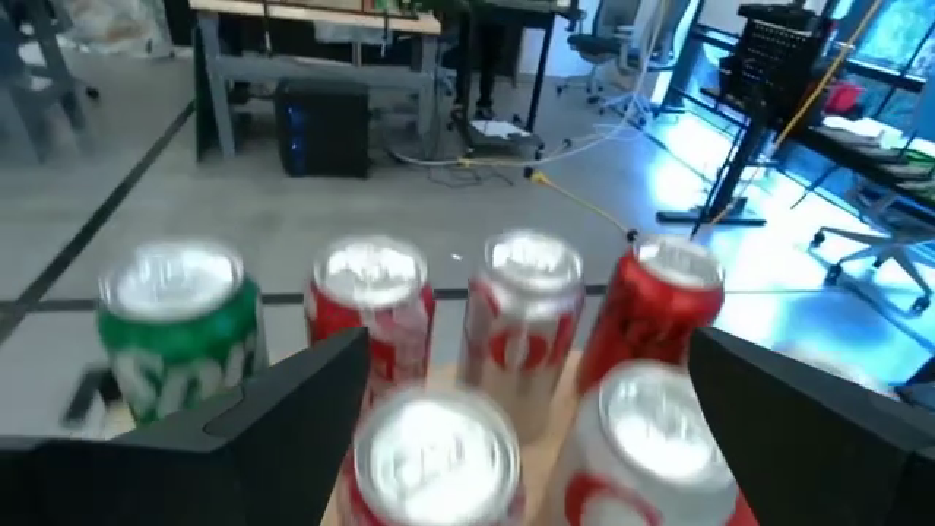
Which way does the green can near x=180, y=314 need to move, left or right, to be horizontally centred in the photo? Right.
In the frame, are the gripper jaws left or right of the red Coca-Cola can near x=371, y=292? Right.
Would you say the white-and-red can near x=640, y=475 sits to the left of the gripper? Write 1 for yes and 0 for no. 0
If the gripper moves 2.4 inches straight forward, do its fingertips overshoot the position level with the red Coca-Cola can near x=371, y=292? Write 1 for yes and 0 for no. 0
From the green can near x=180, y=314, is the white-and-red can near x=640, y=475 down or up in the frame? Down.
